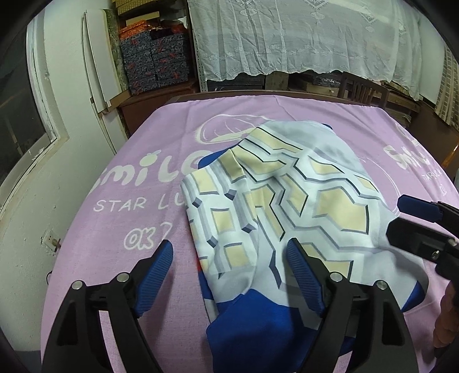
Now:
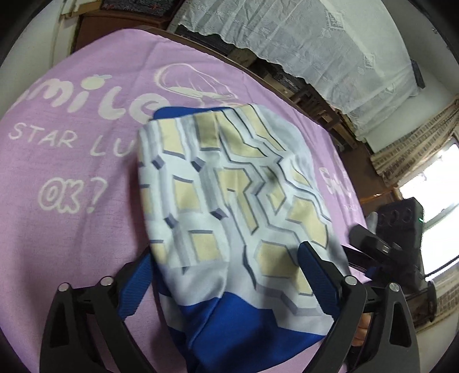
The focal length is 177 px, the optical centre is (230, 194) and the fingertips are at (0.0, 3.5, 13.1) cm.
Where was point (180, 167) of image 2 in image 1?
[215, 201]
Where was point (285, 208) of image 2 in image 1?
[309, 206]
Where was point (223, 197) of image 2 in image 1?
[251, 214]
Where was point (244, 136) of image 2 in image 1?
[261, 155]
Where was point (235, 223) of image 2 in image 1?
[264, 233]
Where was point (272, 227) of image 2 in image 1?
[299, 228]
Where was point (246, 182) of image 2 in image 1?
[271, 195]
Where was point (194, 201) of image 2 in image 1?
[230, 223]
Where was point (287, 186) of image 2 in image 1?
[307, 184]
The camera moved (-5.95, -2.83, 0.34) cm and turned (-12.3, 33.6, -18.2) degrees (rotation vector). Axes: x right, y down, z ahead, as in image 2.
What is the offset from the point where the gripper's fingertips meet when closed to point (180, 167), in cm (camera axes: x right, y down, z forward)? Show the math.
Match in image 1: (215, 201)
Lens distortion: small
Without the rotation = (215, 201) rotated by (12.3, -33.6, 18.2) degrees = (95, 132)
Parallax in x = 95 - 180 = -85 px
Pixels from centre = 95 - 230 = -135 px
Depth = (focal length × move right - pixels from centre × move ahead) / parallax = (177 × (-5.95) - (-135) × 0.34) / (-85) = (-1053.15 - (-45.9)) / (-85) = -1007.25 / (-85) = 11.8 cm
Right of the camera ≈ -3.5 cm
Down from the camera ≈ -1.9 cm
Offset = (right, down, depth) - fingertips = (-3.5, -1.9, 11.8) - (0.0, 3.5, 13.1) = (-3.5, -5.4, -1.3) cm
Between the fingers? no
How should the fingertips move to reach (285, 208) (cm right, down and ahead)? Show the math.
Match in image 1: (309, 206)
Lens distortion: small
Without the rotation = (309, 206) rotated by (12.3, -33.6, 18.2) degrees = (200, 174)
Parallax in x = 200 - 285 = -85 px
Pixels from centre = 200 - 230 = -30 px
Depth = (focal length × move right - pixels from centre × move ahead) / parallax = (177 × (-5.95) - (-30) × 0.34) / (-85) = (-1053.15 - (-10.2)) / (-85) = -1042.95 / (-85) = 12.3 cm
Right of the camera = (x - centre x) × depth / focal length = (285 - 230) × 12.3 / 177 = 3.8 cm
Down from the camera = (y - centre y) × depth / focal length = (208 - 194) × 12.3 / 177 = 1.0 cm
Offset = (right, down, depth) - fingertips = (3.8, 1.0, 12.3) - (0.0, 3.5, 13.1) = (3.8, -2.5, -0.8) cm
Between the fingers? no
